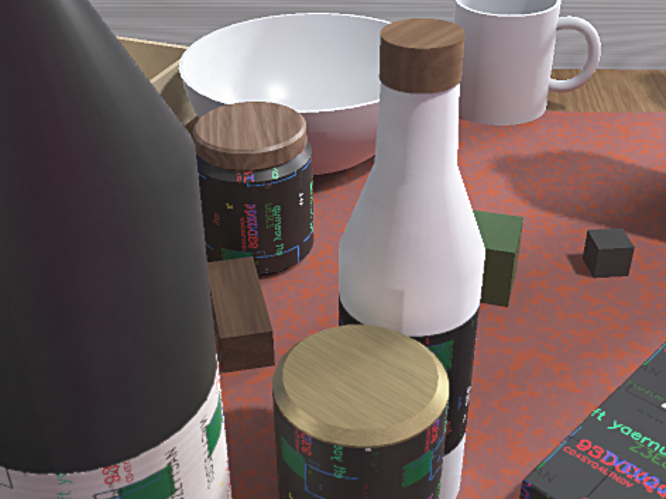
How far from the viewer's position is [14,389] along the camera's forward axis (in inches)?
9.28

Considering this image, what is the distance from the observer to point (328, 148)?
648mm

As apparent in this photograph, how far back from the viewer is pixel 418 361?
13.56 inches

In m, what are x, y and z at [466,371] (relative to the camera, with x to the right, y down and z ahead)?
(0.057, 0.053, 0.395)

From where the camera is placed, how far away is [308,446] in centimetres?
32.2

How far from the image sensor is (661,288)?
58.7 cm

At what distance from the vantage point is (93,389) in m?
0.24

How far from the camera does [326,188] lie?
27.34 inches

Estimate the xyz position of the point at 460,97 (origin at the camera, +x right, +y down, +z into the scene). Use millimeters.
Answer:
(108, -130, 784)

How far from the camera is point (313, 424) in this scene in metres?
0.32

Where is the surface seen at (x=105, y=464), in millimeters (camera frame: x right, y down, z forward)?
(-66, 62, 256)

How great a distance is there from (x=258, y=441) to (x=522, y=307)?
0.19 metres

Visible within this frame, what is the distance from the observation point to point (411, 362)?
344 mm
